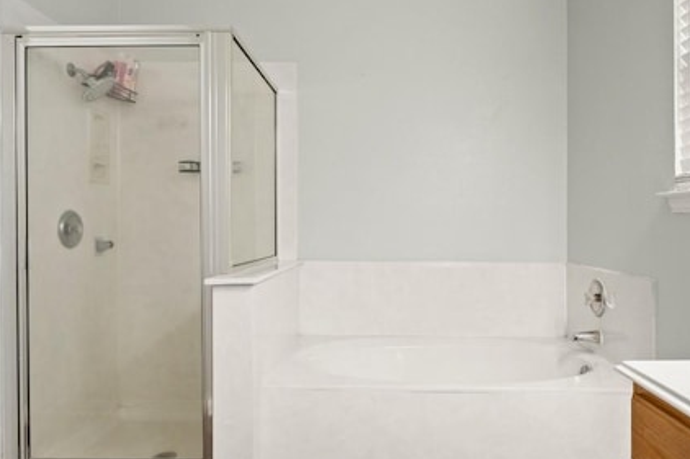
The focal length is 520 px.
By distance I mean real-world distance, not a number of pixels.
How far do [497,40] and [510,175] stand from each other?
2.34ft

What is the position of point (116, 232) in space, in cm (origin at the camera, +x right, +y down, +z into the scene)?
(-90, 1, 211)

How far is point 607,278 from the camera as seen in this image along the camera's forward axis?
2.15m

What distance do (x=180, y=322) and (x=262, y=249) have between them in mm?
532

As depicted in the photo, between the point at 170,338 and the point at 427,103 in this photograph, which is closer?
the point at 170,338

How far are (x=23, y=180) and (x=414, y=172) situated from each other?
1722 millimetres

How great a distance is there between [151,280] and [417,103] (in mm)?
1561

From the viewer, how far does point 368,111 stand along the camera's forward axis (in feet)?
8.92

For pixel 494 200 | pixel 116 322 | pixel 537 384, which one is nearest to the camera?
pixel 537 384

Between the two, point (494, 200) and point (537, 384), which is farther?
point (494, 200)

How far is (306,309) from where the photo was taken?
8.99ft

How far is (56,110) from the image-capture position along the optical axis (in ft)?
6.69

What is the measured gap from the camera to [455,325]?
2686 mm

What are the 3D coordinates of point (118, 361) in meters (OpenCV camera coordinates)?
(-0.92, 0.54, 2.17)

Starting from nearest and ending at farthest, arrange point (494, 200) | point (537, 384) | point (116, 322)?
point (537, 384), point (116, 322), point (494, 200)

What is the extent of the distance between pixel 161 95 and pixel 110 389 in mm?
1191

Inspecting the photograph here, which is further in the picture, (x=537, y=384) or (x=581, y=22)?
(x=581, y=22)

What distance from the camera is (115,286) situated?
7.04 ft

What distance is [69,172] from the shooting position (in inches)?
81.8

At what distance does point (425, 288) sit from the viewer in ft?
8.87

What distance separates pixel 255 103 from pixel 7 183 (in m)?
0.99

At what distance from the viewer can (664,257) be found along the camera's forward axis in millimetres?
1717

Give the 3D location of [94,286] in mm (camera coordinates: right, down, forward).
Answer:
(-1002, 229, 2135)
